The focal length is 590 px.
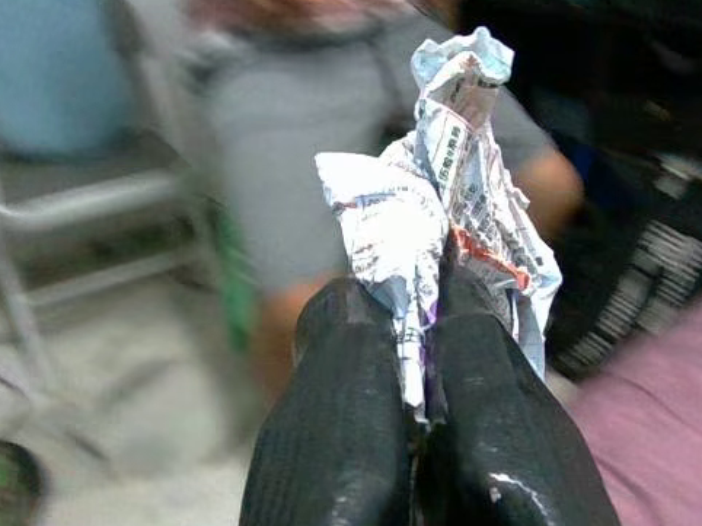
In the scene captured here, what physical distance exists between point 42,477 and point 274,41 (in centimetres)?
79.6

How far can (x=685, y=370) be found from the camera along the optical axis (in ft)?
1.953

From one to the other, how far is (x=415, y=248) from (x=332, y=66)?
2.530ft

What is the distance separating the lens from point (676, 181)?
1.018 m

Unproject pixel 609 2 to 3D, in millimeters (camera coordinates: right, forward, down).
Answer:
(441, 1001, -445)

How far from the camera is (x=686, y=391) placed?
22.31 inches

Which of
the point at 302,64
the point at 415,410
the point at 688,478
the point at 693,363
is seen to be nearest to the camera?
the point at 415,410

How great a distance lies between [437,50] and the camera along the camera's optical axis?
0.119 metres

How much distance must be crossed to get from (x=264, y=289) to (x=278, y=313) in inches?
1.38

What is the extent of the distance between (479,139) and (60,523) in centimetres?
104.8

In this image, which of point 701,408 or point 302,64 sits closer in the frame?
point 701,408

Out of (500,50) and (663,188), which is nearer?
(500,50)

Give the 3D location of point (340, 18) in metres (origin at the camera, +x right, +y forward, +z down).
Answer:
(-0.015, 0.805, -0.334)

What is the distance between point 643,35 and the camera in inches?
38.23

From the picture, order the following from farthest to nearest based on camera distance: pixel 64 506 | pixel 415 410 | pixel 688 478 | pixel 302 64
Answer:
pixel 64 506 → pixel 302 64 → pixel 688 478 → pixel 415 410

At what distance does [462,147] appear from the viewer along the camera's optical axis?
0.105 meters

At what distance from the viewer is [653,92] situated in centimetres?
98.9

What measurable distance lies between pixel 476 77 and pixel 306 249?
616mm

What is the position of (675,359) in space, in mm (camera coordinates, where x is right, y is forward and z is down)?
(336, 613, 100)

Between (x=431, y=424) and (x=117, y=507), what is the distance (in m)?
1.033

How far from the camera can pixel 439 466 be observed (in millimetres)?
65

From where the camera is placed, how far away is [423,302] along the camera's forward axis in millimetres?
78
